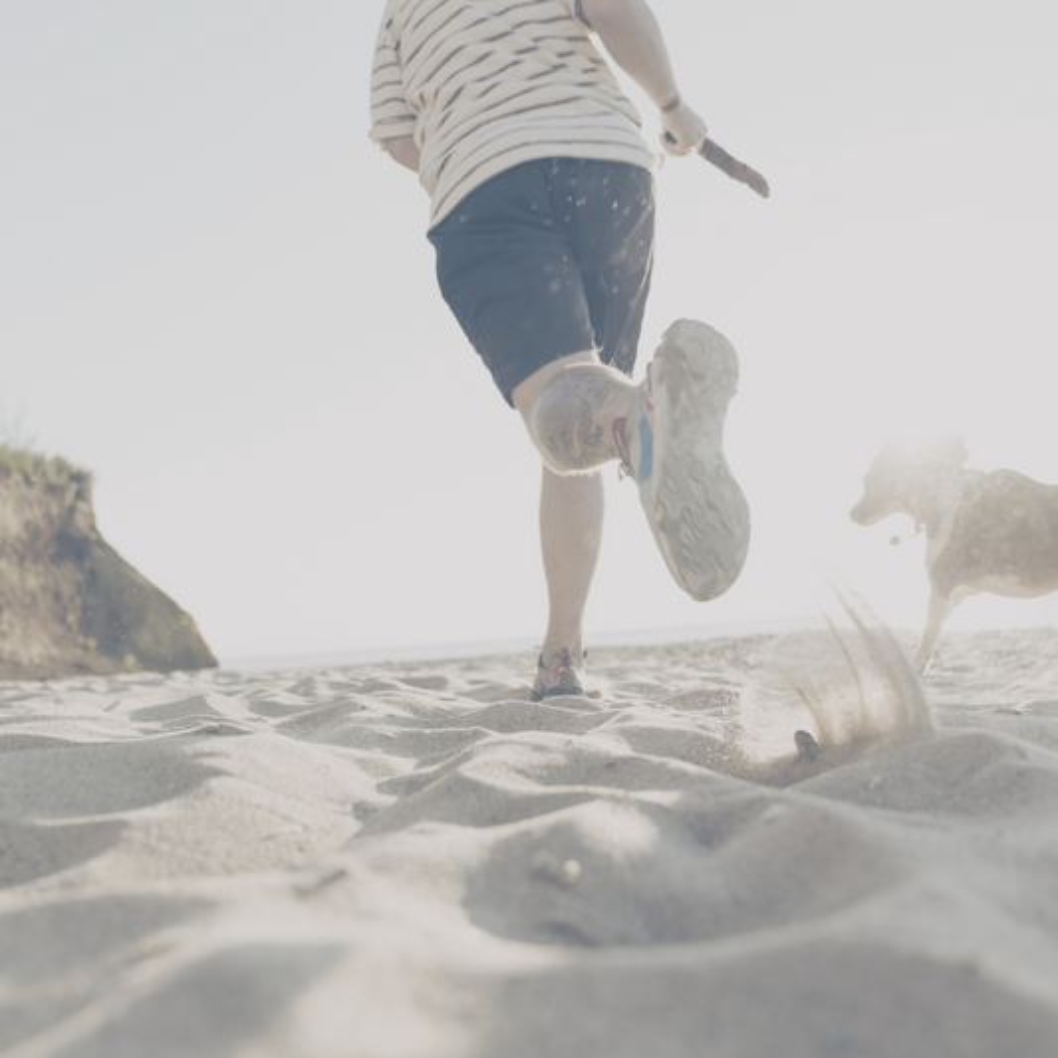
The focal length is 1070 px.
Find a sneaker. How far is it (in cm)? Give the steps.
Location: (689, 459)
Edge pixels: (677, 322), (701, 600)
Apparent size = √((701 - 677)² + (600 - 322)²) = 279 px
Actual size ≈ 30.5 cm
Depth = focal length · actual size / apparent size = 1070 · 30.5 / 279 = 117.0 cm
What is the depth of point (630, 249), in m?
1.65
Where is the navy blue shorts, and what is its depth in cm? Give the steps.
Location: (550, 264)
Edge pixels: (469, 338), (648, 173)
Apparent size = √((648 - 469)² + (338 - 173)²) = 243 px
Actual size ≈ 35.1 cm
Depth = focal length · actual size / apparent size = 1070 · 35.1 / 243 = 154.6 cm
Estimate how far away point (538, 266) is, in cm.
151.1
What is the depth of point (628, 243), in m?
1.64
